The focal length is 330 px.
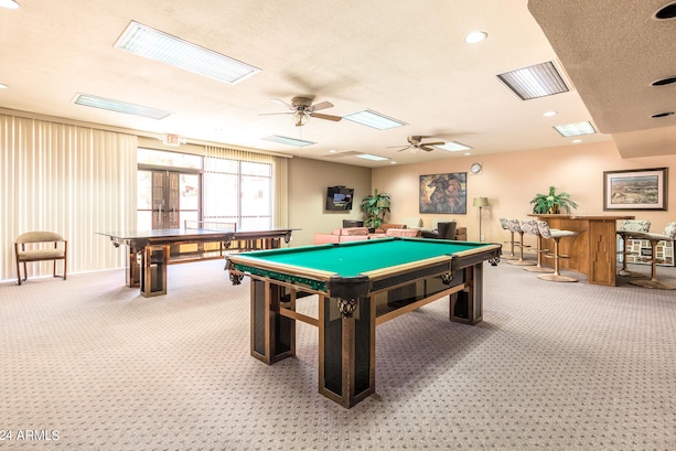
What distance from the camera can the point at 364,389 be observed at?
202 centimetres

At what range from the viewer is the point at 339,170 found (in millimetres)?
10975

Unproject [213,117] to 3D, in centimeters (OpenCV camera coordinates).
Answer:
(-213, -185, 552)

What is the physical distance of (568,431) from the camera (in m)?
1.70

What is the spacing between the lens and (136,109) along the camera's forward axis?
5.12 meters

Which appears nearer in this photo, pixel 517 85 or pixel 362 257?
pixel 362 257

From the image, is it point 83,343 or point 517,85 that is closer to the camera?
point 83,343

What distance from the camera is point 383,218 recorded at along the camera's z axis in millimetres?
11700

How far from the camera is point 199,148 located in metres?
7.71

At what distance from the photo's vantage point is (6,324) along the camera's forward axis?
3200 millimetres

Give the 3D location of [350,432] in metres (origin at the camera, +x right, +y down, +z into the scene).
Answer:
(0.06, 1.07, 1.69)

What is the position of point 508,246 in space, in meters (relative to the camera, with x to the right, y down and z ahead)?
(4.79, 0.58, 9.18)

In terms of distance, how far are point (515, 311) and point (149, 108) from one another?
5.89 meters

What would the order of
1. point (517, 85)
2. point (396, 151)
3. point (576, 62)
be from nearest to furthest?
point (576, 62) < point (517, 85) < point (396, 151)

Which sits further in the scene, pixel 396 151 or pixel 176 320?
pixel 396 151

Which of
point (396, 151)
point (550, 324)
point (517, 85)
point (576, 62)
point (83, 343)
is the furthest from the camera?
point (396, 151)

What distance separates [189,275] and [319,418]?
482cm

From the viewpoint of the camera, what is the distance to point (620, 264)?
6.98m

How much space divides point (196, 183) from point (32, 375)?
6169 mm

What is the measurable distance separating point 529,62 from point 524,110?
2.00 m

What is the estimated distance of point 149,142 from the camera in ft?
22.7

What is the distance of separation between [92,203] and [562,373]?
294 inches

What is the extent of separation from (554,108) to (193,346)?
19.0 feet
